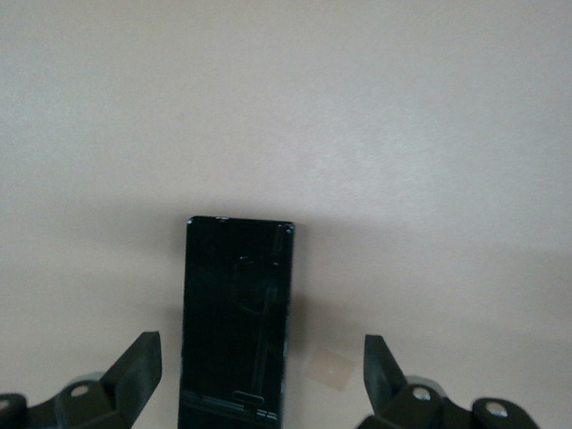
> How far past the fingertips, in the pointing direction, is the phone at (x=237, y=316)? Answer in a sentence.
Ignoring sideways offset, the phone at (x=237, y=316) is ahead of the fingertips along the approach axis by 0.055 m.
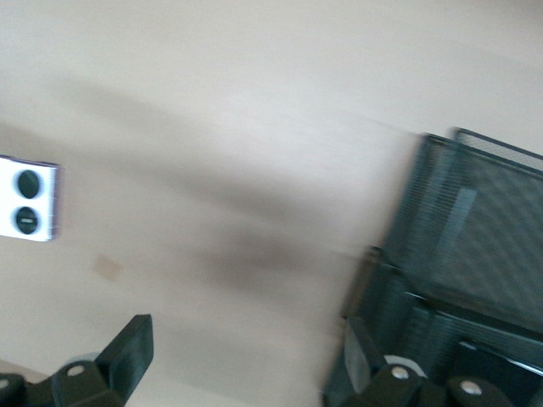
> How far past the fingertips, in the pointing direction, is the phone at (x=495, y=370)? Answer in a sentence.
Ignoring sideways offset, the phone at (x=495, y=370) is ahead of the fingertips along the approach axis by 0.066 m.
